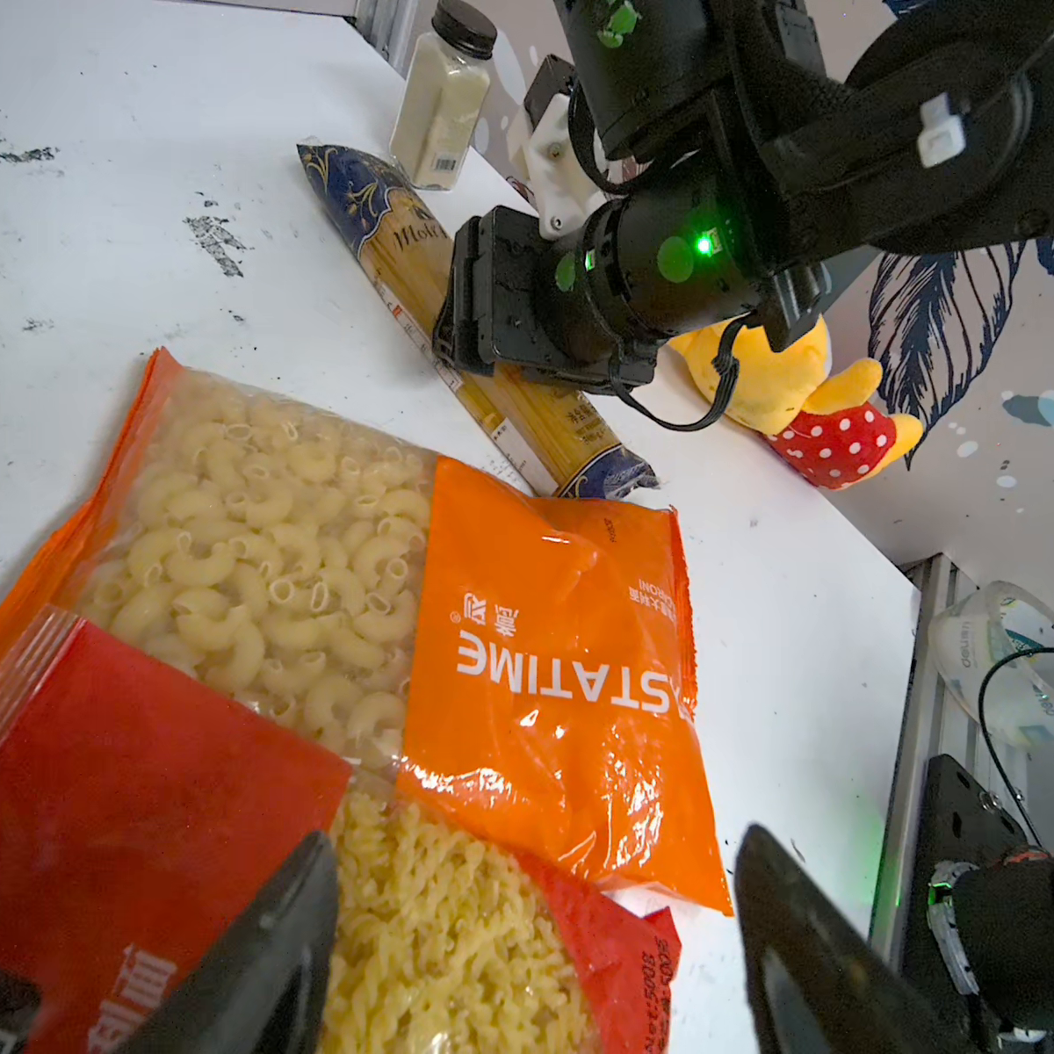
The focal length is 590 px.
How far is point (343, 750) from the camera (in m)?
0.187
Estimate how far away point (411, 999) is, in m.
0.152
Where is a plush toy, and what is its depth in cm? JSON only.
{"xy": [814, 415], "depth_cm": 44.9}
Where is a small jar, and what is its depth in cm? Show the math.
Position in the image: (445, 93)
Opposite edges: (407, 84), (482, 104)
Apparent size = √((482 − 407)² + (104 − 84)²) = 78 px
Actual size ≈ 5.4 cm
Distance from the camera = focal length × actual size ÷ apparent size = 590 × 5.4 ÷ 78 = 40.8 cm
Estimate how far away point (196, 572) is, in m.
0.197
